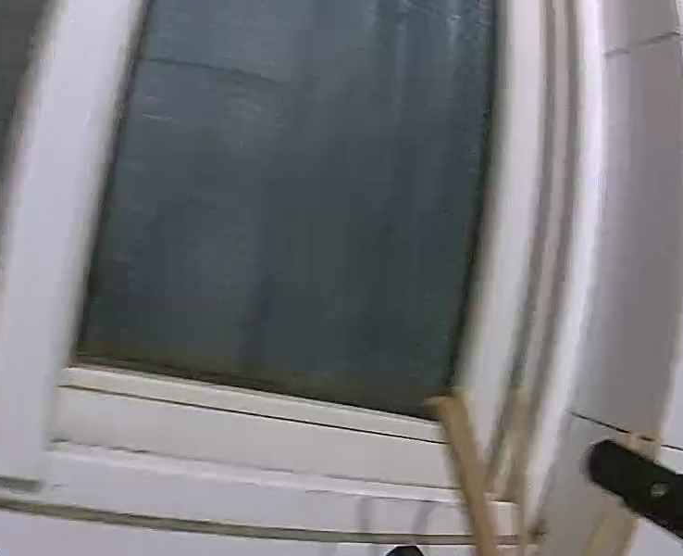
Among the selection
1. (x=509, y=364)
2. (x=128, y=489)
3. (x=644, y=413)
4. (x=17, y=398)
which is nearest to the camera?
(x=17, y=398)

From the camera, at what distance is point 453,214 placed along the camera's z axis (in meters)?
0.498

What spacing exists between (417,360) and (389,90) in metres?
0.231

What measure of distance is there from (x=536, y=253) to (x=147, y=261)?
1.094 feet

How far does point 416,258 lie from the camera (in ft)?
1.599

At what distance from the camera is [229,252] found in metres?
0.432

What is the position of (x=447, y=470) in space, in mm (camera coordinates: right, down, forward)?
(98, 160, 472)

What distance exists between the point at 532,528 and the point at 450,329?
18.9 centimetres

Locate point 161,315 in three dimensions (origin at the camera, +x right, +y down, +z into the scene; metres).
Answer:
(-0.135, 0.027, 0.415)

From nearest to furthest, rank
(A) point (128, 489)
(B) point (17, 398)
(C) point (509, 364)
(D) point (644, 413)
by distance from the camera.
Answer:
(B) point (17, 398), (A) point (128, 489), (D) point (644, 413), (C) point (509, 364)

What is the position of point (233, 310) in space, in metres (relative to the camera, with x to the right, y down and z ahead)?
(-0.083, 0.025, 0.434)

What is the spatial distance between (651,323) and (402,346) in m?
0.221

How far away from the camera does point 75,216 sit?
298 mm

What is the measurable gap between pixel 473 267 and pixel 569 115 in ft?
0.577

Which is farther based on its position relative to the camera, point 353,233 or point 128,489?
point 353,233

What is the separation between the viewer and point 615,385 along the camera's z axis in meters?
0.442

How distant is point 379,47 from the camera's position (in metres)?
0.469

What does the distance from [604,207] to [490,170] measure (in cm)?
10.9

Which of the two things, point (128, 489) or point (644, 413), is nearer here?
point (128, 489)

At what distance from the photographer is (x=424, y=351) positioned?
1.622 feet

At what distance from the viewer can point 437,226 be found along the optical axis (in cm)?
49.3

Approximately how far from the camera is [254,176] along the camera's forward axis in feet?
1.430
